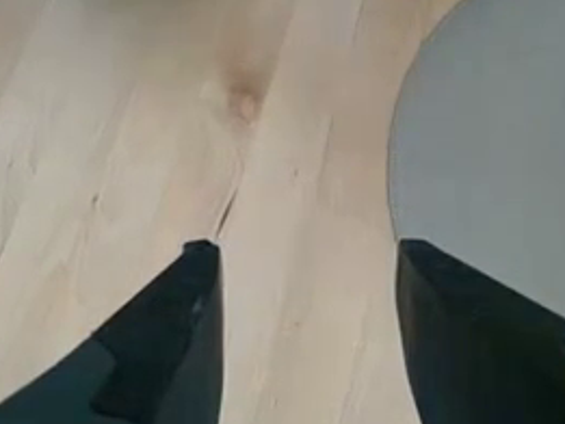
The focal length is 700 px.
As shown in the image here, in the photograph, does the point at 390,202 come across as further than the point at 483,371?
Yes

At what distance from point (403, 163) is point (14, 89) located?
284mm

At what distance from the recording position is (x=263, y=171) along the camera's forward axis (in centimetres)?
45.9

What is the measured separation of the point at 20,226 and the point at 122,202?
2.79 inches

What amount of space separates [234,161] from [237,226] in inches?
1.78

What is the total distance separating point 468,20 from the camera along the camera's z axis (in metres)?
0.48

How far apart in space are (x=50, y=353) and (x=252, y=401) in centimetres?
12.8

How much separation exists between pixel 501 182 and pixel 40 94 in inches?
12.73

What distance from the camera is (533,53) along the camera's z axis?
1.544ft

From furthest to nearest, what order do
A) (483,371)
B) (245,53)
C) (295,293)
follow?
(245,53)
(295,293)
(483,371)

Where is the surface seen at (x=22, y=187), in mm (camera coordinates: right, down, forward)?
(-178, -17, 470)

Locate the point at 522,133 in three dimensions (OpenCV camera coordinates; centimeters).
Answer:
(15.4, -5.1, 45.3)

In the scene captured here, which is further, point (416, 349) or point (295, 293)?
point (295, 293)

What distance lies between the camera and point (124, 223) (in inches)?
17.90

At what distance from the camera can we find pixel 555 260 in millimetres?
425

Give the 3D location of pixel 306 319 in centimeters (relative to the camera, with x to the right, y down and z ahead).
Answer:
(1.4, 6.3, 42.5)

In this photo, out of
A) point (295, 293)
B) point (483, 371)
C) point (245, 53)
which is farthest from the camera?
point (245, 53)

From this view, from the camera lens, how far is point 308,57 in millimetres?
484

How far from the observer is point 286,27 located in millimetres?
493

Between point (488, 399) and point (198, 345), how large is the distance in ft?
0.10

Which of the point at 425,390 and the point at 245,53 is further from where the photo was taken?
the point at 245,53

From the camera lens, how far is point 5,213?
0.46m

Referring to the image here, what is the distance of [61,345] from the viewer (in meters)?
0.43
